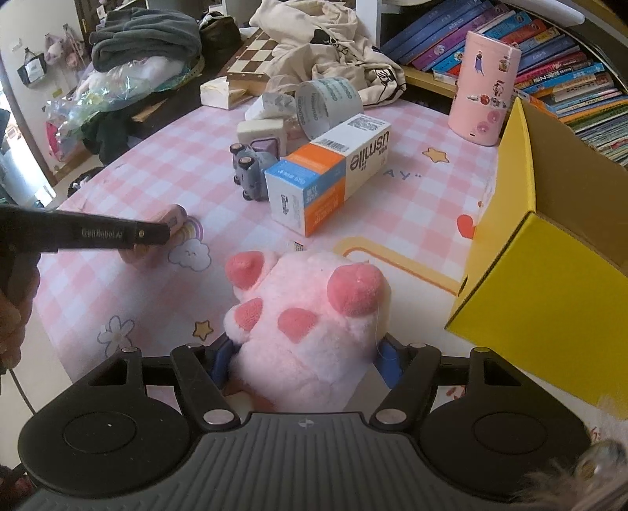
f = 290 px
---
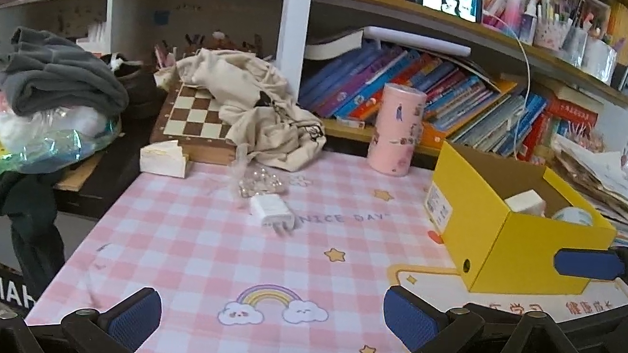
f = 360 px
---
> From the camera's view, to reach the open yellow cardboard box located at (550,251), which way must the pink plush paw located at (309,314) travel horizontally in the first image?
right
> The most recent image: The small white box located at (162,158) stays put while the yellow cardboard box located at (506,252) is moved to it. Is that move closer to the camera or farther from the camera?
farther
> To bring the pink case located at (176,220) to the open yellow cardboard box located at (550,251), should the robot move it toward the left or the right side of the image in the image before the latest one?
right
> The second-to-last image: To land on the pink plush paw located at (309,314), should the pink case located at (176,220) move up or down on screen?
down
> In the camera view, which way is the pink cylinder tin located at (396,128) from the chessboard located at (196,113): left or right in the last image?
right
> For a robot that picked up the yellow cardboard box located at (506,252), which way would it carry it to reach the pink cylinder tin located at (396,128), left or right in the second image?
left
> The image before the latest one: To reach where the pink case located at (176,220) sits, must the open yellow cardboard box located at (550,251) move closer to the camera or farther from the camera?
farther
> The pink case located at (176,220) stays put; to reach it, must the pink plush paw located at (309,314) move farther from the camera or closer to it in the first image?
farther
